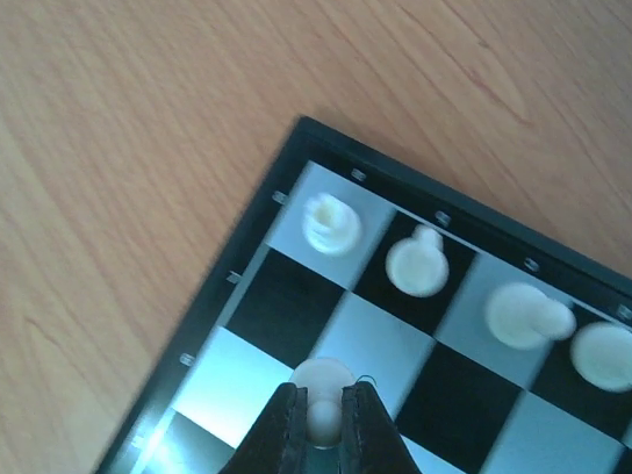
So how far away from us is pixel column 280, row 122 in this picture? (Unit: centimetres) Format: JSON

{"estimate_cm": 18.0}

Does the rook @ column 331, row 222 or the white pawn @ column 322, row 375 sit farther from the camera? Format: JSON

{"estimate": "rook"}

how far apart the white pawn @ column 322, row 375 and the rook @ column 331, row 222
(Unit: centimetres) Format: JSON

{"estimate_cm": 4.8}

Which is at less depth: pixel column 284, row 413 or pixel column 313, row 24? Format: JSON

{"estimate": "pixel column 284, row 413"}

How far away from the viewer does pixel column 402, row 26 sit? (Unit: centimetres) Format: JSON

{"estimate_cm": 18.0}

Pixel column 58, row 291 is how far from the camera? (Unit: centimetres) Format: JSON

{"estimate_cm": 17.9}

